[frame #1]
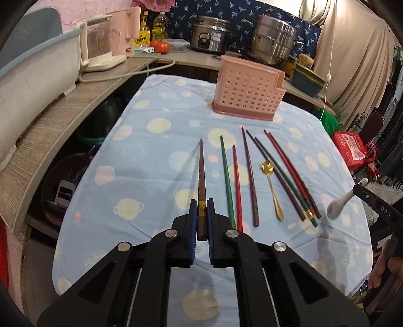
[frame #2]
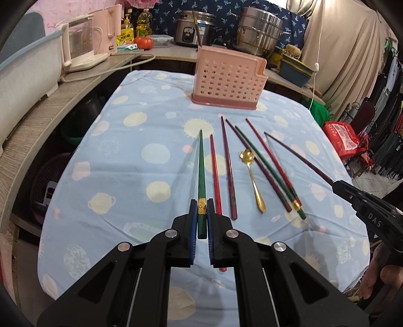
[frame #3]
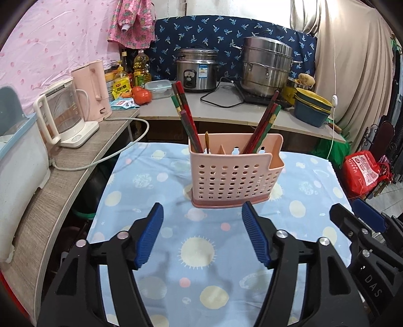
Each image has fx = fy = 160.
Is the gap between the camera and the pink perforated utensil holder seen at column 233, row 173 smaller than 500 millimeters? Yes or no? yes
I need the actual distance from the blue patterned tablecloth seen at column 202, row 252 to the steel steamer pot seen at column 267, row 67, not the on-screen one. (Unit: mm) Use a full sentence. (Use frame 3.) The straight-line distance between the blue patterned tablecloth seen at column 202, row 252 and the steel steamer pot seen at column 267, row 67 is 769 millimeters.
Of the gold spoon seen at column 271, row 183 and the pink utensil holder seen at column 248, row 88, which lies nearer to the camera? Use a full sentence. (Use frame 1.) Of the gold spoon seen at column 271, row 183 and the pink utensil holder seen at column 248, row 88, nearest the camera position is the gold spoon.
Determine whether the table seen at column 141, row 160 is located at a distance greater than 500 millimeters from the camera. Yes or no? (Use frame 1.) no
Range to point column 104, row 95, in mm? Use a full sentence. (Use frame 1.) The distance between the lens and point column 104, row 95 is 292 millimeters.
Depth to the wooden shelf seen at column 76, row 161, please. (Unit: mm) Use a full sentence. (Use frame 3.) Along the camera's viewing axis, the wooden shelf seen at column 76, row 161 is 332 millimeters out.
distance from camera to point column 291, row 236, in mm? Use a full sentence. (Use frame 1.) The camera sees point column 291, row 236 at a depth of 201 millimeters.
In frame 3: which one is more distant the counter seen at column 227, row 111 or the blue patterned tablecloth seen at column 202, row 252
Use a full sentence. Seen from the camera, of the counter seen at column 227, row 111 and the blue patterned tablecloth seen at column 202, row 252 the further one is the counter.
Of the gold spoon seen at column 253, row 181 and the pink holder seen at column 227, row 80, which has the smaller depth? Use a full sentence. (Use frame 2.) Of the two, the gold spoon seen at column 253, row 181 and the pink holder seen at column 227, row 80, the one nearest the camera is the gold spoon.
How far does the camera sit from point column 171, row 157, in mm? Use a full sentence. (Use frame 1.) In camera coordinates, point column 171, row 157 has a depth of 270 millimeters.
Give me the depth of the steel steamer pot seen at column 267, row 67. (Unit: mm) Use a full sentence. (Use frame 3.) The steel steamer pot seen at column 267, row 67 has a depth from the camera of 584 millimeters.
